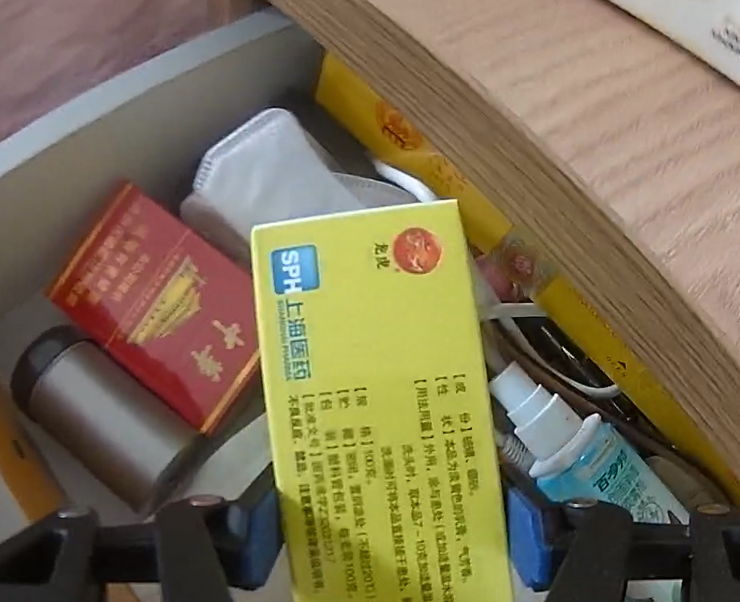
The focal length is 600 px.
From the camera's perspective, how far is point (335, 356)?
0.12 metres

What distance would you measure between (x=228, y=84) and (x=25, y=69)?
143mm

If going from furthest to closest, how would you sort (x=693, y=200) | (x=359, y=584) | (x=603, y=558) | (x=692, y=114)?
(x=692, y=114), (x=693, y=200), (x=359, y=584), (x=603, y=558)

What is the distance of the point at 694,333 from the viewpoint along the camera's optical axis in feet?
0.54

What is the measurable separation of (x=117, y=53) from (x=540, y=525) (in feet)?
1.19

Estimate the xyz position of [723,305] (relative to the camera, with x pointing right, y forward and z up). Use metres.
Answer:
(0.111, 0.165, 0.000)

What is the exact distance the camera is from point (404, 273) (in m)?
0.12

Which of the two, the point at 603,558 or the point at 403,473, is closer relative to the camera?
the point at 603,558

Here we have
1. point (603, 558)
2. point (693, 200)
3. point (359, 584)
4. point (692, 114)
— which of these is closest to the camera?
point (603, 558)

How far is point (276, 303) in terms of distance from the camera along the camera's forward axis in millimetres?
123

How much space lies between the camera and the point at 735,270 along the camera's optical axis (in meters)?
0.17

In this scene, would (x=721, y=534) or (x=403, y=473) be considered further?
(x=403, y=473)

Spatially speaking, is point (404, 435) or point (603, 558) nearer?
point (603, 558)

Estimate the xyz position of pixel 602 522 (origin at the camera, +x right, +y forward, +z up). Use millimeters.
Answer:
(36, 83, -34)

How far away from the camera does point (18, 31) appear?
10.75 inches

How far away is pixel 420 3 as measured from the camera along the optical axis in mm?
195

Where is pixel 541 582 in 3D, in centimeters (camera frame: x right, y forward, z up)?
(2.9, 9.2, -4.8)

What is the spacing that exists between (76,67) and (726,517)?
1.250ft

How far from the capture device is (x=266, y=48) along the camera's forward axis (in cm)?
26.5

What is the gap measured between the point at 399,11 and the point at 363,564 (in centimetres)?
17.3

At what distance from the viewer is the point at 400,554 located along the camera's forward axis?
11.2cm

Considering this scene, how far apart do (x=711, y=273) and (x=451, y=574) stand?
5.00 inches

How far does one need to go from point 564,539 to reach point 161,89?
0.779ft
